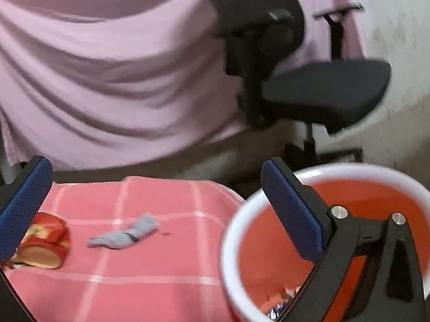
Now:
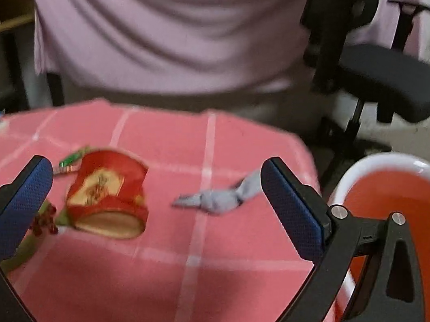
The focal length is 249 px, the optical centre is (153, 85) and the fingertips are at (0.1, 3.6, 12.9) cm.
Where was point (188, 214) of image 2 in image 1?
[96, 250]
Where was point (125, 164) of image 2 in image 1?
[51, 220]
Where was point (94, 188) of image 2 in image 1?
[30, 236]
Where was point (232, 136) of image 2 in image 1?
[139, 193]
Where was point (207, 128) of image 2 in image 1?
[121, 190]
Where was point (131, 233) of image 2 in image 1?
[54, 262]
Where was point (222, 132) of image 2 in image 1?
[132, 192]
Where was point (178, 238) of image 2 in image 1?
[88, 265]
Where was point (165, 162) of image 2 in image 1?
[86, 218]
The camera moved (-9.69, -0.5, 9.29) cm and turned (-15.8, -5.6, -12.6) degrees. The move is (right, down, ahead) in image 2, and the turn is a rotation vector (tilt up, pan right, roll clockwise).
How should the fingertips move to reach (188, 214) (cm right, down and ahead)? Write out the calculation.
Same point in image 1: (96, 250)
Lens distortion: too large to triangulate
Estimated depth: about 18.1 cm
Right of the camera: about 2.8 cm
Down from the camera: about 10.5 cm
Offset = (right, down, depth) - fingertips = (2.8, 10.5, 18.1) - (0.1, 3.6, 12.9) = (2.7, 6.9, 5.2) cm
Between the fingers? no
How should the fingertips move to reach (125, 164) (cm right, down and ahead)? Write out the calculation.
Same point in image 1: (51, 220)
Lens distortion: too large to triangulate
Estimated depth: about 18.9 cm
Right of the camera: about -2.3 cm
Down from the camera: about 6.2 cm
Offset = (right, down, depth) - fingertips = (-2.3, 6.2, 18.9) - (0.1, 3.6, 12.9) = (-2.4, 2.6, 6.0) cm
Between the fingers? no
